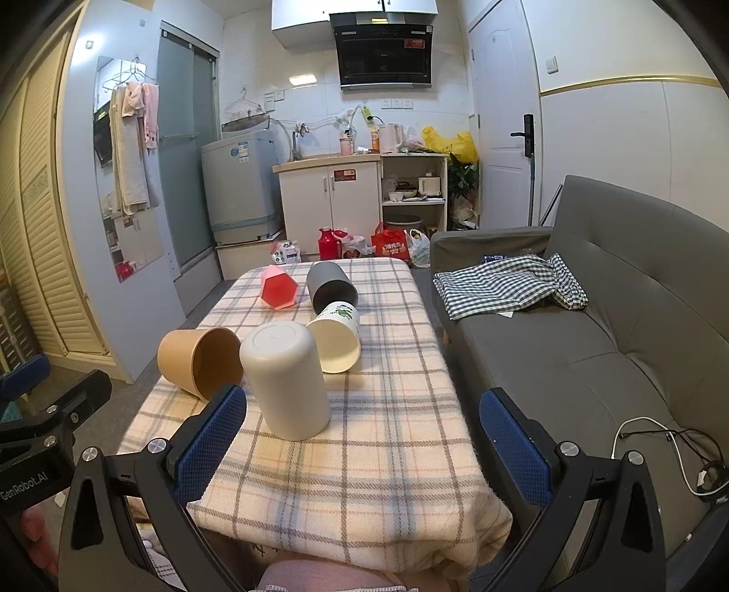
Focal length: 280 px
Operator: Because of the brown paper cup near (203, 358), which side of the frame is the risky lane, right or left?
a: right
b: left
Robot: b
Operator: Suppose someone mistakenly exchanged the positions of the brown paper cup near (203, 358) and the grey cup near (327, 282). Would the brown paper cup near (203, 358) end up on the right or left of the grey cup near (327, 282) from this camera's view?
a: left
b: right
Robot: b
Operator: Would panning the wrist camera slightly left bring the checked cloth near (510, 284) nearer the image centre?
a: yes
b: no
Robot: b
